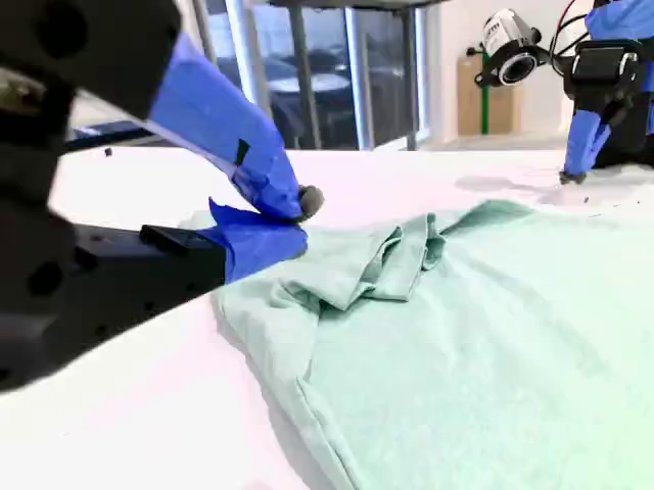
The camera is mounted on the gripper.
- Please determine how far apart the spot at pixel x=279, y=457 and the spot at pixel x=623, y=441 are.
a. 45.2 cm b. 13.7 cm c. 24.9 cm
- b
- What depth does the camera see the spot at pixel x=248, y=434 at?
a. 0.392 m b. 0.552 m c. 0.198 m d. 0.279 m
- c
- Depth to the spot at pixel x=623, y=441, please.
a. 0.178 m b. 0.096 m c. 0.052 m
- a
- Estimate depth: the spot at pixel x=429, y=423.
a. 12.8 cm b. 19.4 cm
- b
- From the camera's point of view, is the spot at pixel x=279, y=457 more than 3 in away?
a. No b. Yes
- b
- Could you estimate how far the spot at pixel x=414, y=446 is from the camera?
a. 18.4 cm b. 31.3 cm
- a
